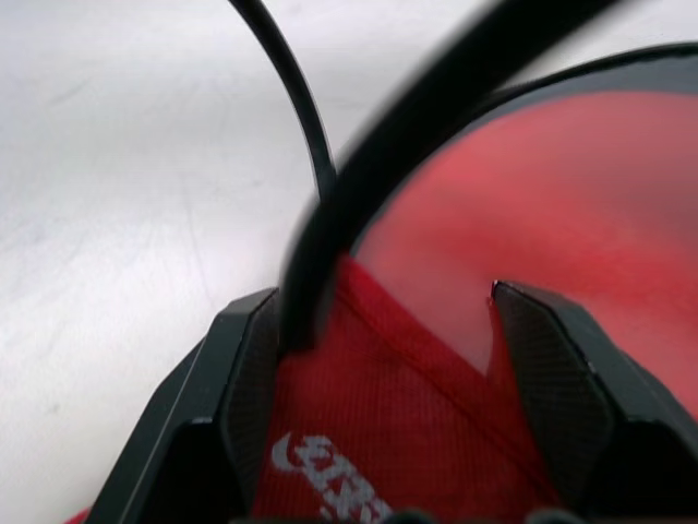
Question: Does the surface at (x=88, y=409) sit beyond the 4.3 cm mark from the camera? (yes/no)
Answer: yes

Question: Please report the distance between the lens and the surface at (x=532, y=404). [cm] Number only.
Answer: 8.2

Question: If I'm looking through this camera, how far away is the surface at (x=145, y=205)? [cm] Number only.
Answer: 14.9

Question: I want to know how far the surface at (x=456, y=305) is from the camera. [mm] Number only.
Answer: 107

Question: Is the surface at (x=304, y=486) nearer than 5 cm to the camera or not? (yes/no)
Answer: no

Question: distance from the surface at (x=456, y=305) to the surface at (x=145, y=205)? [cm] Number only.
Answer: 11.1

